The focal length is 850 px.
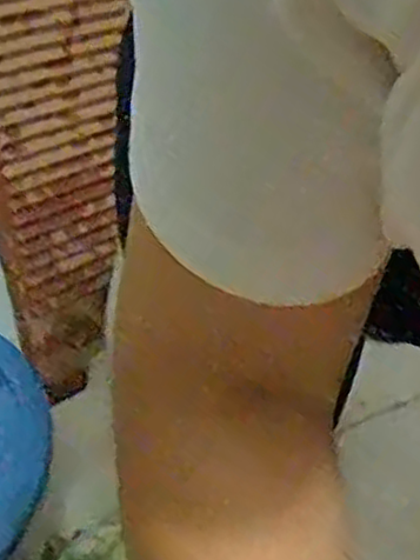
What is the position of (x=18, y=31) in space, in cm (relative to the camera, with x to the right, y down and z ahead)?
(-17.7, -22.9, 77.2)

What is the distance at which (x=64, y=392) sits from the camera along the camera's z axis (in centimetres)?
88.3

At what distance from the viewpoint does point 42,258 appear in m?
0.83

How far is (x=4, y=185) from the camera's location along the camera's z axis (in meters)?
0.80

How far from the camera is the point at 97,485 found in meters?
0.91

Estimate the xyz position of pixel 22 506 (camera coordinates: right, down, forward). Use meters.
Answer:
(-0.152, 0.184, 0.688)

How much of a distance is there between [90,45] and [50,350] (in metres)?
0.31

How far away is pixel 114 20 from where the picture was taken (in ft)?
2.77

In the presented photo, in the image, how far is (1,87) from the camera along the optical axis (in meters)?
0.78

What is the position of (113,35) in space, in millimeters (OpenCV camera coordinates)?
(-97, -246, 847)

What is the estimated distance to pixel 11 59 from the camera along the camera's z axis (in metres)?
0.78

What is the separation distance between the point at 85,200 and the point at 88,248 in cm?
5.0

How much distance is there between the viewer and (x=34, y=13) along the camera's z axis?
30.57 inches

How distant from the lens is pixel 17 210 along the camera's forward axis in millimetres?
811

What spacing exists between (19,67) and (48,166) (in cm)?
9.8
